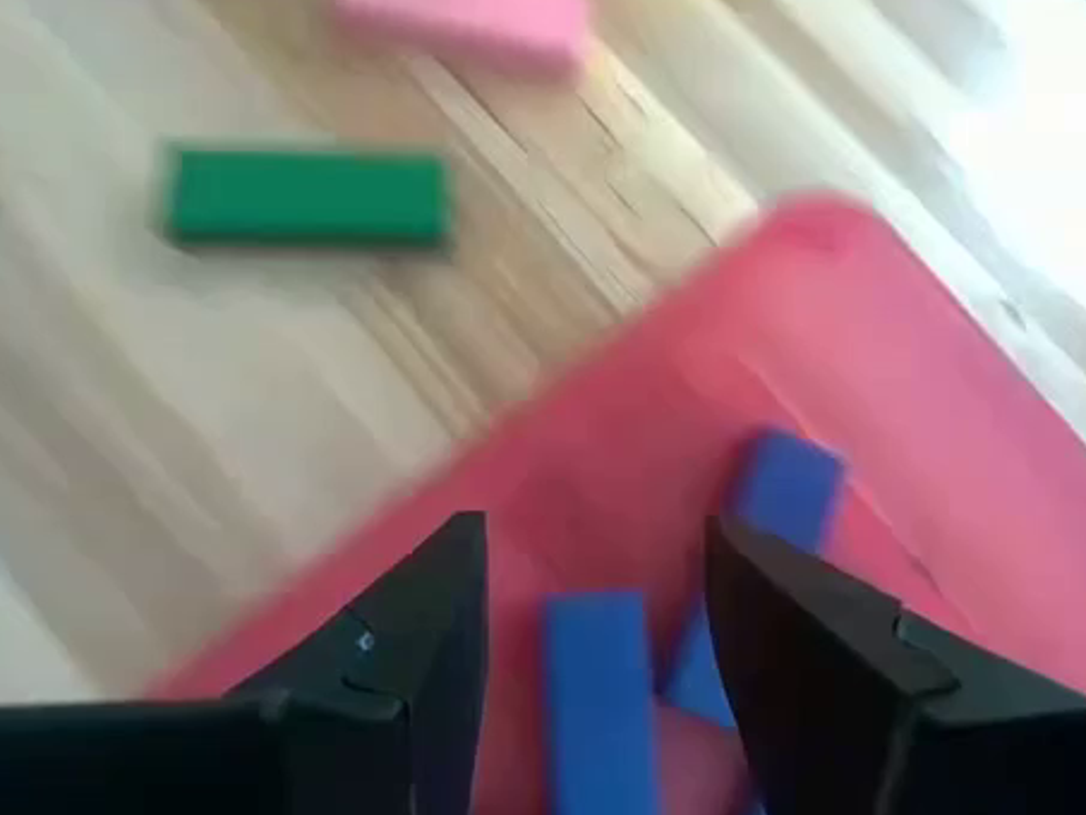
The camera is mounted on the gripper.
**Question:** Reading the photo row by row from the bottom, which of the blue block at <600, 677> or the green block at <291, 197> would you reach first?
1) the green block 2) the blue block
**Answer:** 2

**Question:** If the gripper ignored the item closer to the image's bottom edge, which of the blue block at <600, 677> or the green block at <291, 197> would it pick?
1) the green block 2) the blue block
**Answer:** 1

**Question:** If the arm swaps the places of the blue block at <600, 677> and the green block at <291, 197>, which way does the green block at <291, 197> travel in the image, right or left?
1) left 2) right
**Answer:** 2

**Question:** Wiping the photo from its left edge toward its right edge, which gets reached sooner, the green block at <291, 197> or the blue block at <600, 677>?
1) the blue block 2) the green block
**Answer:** 2

